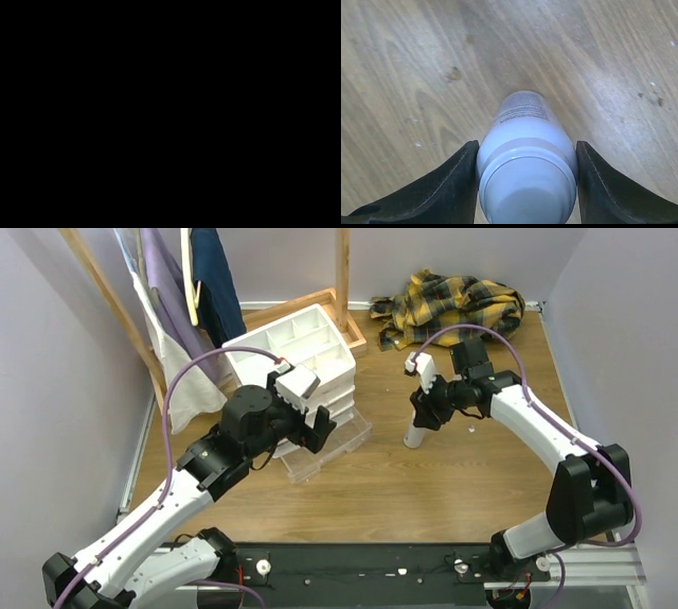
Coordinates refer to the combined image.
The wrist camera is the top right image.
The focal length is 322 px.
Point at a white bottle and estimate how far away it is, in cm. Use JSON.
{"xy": [527, 195], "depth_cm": 10.1}
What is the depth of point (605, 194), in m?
0.085
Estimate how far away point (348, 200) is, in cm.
26.9
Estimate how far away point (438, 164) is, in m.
0.261
